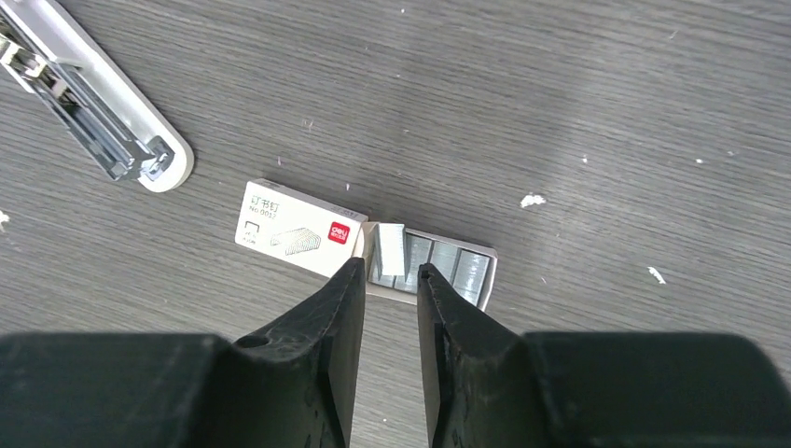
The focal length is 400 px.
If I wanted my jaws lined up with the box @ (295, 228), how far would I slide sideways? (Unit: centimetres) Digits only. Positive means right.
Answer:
-4.2
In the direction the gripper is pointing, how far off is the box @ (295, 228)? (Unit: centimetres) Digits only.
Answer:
3.0
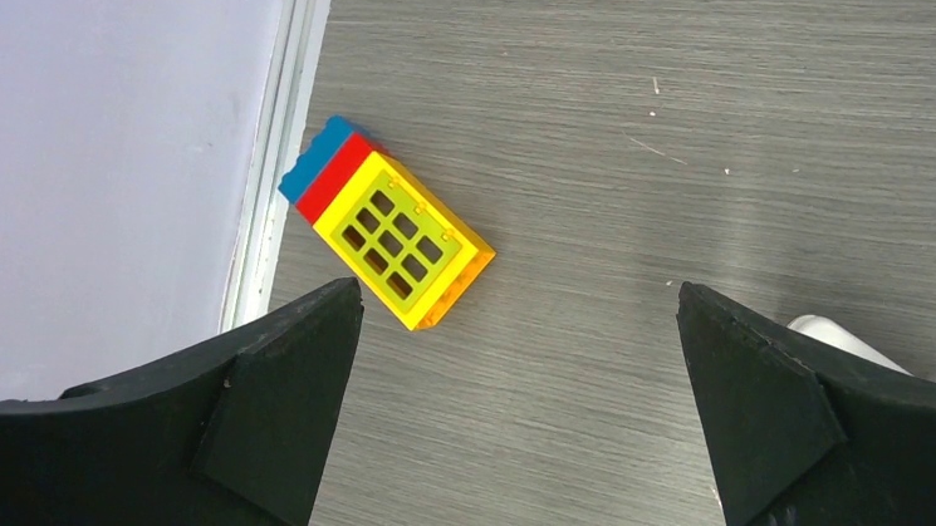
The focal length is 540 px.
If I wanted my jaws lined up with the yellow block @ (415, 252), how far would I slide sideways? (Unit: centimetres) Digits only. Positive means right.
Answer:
-6.3
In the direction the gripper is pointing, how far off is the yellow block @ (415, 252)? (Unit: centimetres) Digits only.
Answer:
11.3
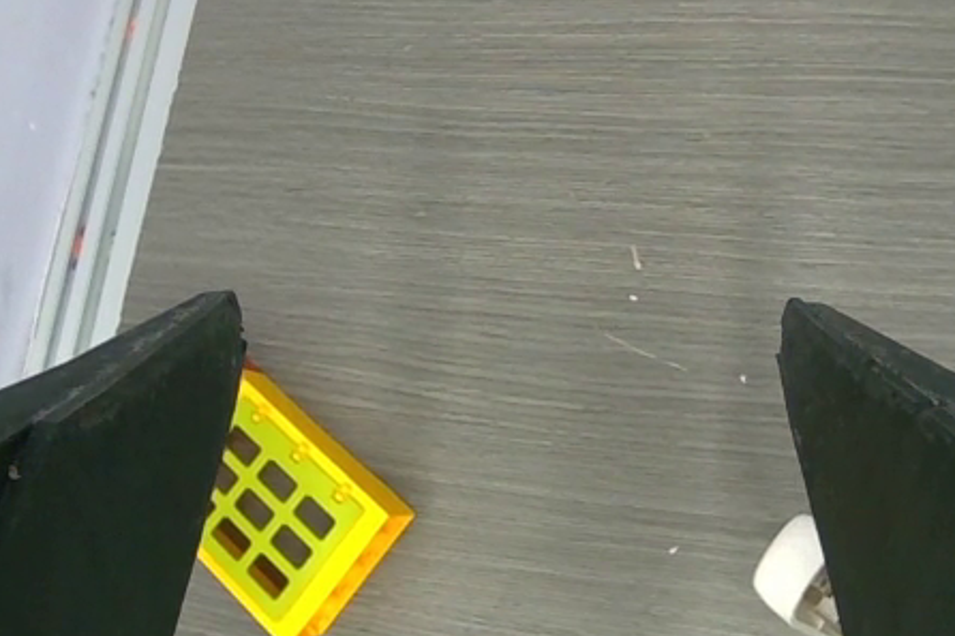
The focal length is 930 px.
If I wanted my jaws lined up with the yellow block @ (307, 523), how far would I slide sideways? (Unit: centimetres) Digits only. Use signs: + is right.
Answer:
-8.2
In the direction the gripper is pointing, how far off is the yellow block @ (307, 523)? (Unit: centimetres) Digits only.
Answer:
5.5
